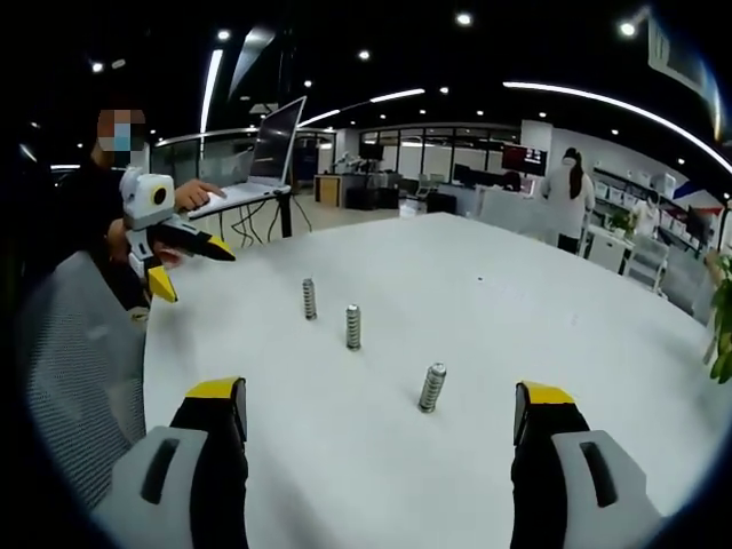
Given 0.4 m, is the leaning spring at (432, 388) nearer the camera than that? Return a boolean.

true

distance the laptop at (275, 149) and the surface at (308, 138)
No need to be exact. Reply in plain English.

Around 6.22 m, point to point.

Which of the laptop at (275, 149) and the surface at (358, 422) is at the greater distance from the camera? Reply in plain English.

The laptop at (275, 149), I'd say.

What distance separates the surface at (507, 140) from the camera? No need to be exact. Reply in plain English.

Approximately 4.53 m.

